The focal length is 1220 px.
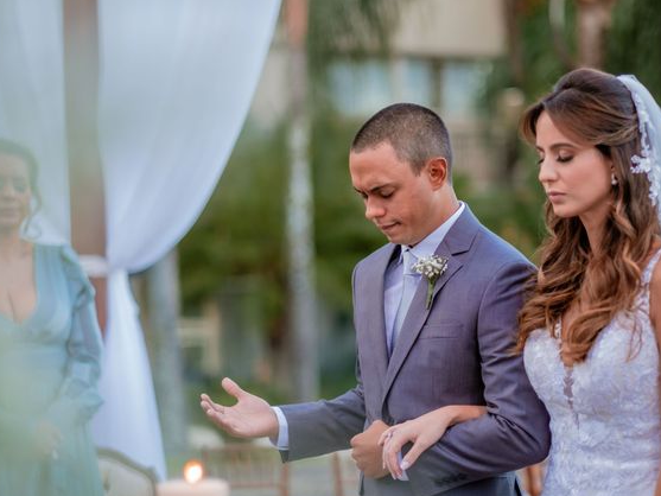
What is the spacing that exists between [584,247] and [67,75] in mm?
2339

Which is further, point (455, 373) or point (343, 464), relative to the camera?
point (343, 464)

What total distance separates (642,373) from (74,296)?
208 cm

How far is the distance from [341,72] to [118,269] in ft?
29.7

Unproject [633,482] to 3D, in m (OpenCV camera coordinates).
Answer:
(0.58, 0.45, 2.33)

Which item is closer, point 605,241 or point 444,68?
point 605,241

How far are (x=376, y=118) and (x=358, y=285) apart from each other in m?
0.39

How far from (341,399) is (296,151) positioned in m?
11.4

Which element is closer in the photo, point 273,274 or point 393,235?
point 393,235

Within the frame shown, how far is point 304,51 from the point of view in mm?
13069

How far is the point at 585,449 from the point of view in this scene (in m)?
2.38

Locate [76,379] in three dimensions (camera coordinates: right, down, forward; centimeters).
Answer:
(-79, 41, 379)

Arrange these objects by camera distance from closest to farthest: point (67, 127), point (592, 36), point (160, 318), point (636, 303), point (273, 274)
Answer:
point (636, 303) → point (67, 127) → point (592, 36) → point (160, 318) → point (273, 274)

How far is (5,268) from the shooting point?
12.0 feet

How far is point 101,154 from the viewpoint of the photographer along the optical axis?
446 centimetres

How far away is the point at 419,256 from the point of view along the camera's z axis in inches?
103

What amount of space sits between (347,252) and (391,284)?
50.1ft

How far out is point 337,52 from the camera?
12736mm

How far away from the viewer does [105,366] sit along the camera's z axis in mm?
4686

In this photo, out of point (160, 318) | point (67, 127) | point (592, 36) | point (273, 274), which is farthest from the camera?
point (273, 274)

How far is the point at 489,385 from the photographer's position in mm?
2433

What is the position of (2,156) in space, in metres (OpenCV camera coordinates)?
(-0.98, -0.27, 3.66)

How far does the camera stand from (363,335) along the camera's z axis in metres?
2.68
